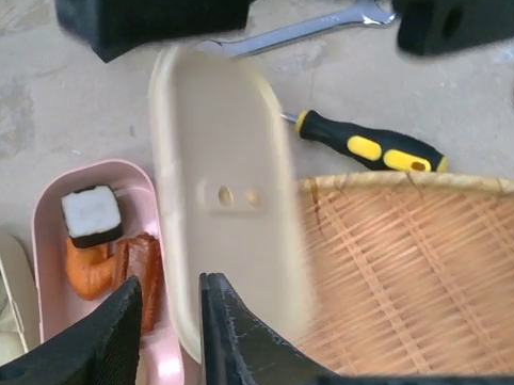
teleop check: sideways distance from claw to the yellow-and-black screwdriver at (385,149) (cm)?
12.9cm to the right.

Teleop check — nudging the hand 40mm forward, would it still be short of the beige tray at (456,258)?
yes

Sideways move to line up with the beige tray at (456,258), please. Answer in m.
Just about 0.163m to the right.

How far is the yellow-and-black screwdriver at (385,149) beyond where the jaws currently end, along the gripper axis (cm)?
Roughly 14.5cm.

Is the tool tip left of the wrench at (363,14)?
yes

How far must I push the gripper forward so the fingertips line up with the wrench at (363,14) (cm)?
Estimated 26.4cm.

